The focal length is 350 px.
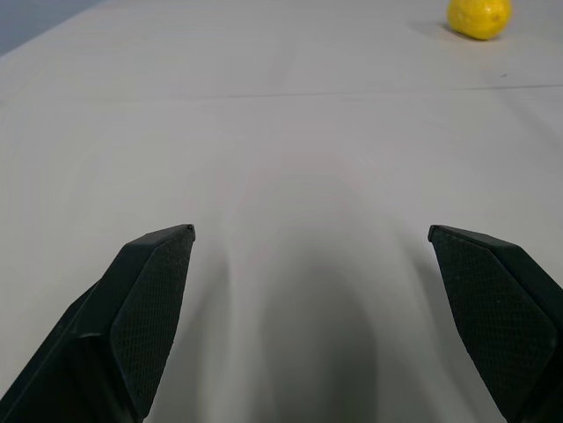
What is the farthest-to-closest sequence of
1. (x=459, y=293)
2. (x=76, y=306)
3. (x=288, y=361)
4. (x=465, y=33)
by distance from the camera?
(x=465, y=33), (x=288, y=361), (x=459, y=293), (x=76, y=306)

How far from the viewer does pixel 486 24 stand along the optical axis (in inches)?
12.86

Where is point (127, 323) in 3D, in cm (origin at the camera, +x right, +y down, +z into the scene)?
(-2.8, 2.0, 6.2)

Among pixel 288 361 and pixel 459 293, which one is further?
pixel 288 361

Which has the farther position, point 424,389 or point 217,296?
point 217,296

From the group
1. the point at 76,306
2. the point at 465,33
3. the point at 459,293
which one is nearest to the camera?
the point at 76,306

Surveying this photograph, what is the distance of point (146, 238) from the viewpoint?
84 millimetres

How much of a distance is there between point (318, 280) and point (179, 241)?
0.059 meters

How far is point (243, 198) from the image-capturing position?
0.167 meters

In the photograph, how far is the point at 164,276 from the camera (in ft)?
0.260

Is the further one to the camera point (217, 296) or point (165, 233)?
point (217, 296)

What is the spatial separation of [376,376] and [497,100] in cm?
22.6

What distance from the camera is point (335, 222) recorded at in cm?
15.2

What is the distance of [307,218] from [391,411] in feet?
0.267

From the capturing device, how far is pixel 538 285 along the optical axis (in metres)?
0.063

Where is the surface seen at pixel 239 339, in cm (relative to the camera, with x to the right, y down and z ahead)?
(-1.4, 4.2, 11.4)

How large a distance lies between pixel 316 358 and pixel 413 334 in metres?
0.033

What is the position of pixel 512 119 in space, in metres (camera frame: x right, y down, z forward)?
(0.148, -0.059, 0.220)

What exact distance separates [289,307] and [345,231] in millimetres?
43

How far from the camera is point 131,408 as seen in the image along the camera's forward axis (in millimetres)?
64

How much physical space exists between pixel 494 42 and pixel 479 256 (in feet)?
1.182

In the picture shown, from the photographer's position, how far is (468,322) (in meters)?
0.081

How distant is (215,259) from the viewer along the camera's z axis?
0.457 feet
